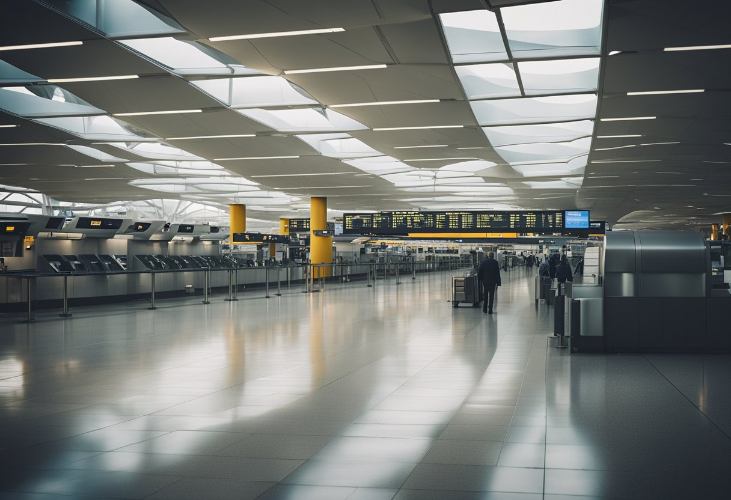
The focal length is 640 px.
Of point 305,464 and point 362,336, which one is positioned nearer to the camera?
point 305,464

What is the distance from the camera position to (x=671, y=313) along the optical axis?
9.38 meters

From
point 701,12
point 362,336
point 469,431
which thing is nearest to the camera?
point 469,431

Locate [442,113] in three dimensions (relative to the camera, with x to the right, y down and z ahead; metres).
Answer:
(1.79, -3.18, 14.98)

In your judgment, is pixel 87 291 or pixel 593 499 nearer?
pixel 593 499

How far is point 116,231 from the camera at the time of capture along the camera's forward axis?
72.0 feet

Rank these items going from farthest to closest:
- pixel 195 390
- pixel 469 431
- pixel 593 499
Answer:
pixel 195 390, pixel 469 431, pixel 593 499

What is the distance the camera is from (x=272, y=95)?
574 inches

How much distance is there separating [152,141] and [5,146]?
4548 mm

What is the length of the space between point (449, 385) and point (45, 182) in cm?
2840

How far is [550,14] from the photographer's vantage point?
10.4 m

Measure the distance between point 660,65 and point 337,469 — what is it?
384 inches

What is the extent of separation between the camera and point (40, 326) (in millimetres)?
13055

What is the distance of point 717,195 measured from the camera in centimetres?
3209

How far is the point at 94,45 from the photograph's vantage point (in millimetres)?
10430

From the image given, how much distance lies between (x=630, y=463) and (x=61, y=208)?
2828 inches

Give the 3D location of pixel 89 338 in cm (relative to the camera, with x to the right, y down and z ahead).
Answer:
(-478, 153, 1109)

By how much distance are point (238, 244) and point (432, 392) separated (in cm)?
3961

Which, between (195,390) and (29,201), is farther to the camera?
(29,201)

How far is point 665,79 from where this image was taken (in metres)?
11.7

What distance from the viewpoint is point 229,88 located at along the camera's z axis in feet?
48.4

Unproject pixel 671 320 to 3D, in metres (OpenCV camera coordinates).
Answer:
(4.48, 1.03, 9.38)

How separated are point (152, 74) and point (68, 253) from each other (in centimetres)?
1029
